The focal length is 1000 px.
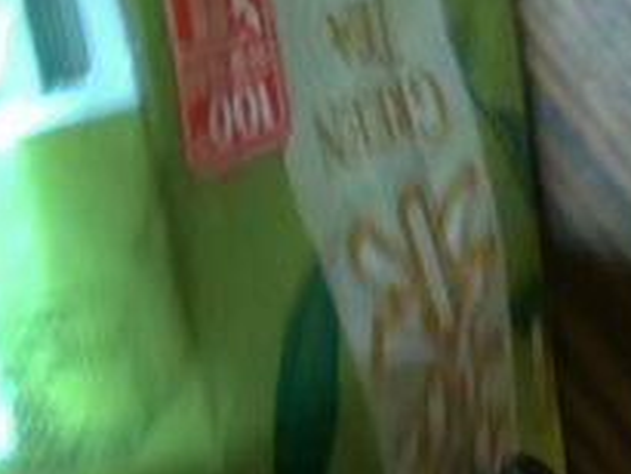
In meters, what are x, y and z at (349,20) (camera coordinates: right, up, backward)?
(0.003, 0.019, -0.084)

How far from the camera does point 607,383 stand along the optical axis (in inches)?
4.49

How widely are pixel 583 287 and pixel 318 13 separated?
48 mm

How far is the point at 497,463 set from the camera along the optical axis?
99 millimetres

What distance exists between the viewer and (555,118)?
107mm

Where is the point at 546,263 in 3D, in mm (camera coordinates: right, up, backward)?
(26, -3, -113)

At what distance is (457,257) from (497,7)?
27mm

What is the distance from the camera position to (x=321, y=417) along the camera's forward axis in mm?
80

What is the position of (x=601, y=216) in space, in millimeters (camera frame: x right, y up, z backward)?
(30, 2, -108)

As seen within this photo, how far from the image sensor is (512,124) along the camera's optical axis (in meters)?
0.10

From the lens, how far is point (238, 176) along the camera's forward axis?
2.90 inches

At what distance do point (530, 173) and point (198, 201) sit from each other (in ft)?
0.16

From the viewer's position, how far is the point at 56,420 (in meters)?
0.07

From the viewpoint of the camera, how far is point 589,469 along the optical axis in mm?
119

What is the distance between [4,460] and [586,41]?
6.9 cm

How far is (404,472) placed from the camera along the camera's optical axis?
88 mm
